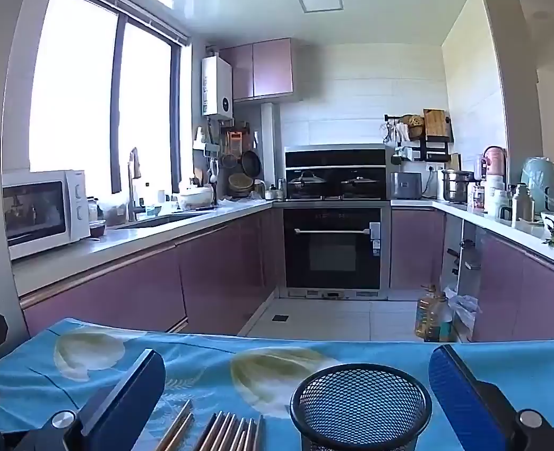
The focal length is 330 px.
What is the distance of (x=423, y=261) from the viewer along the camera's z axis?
2.354 metres

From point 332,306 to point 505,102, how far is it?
190.4cm

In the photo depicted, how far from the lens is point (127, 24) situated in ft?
5.791

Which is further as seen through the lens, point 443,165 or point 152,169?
point 443,165

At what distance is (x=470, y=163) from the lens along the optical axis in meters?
2.178

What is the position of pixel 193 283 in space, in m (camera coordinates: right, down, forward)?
(-0.367, 0.251, 1.385)

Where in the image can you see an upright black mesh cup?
(360, 447)

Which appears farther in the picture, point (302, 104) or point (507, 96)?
point (302, 104)

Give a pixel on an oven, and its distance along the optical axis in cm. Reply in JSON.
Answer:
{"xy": [333, 244], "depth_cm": 251.8}

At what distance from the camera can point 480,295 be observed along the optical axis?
4.198 ft

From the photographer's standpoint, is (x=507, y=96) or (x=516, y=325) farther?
(x=507, y=96)

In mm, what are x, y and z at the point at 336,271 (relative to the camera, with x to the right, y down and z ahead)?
(470, 365, 2546)

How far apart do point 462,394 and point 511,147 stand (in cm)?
195.7

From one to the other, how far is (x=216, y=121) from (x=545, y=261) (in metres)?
2.676

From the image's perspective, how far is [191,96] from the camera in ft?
8.071

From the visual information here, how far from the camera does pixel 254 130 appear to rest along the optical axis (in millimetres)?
3089

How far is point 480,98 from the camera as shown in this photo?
5.977 feet

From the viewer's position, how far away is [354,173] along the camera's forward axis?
2.699 metres

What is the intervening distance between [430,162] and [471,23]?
136.6 centimetres
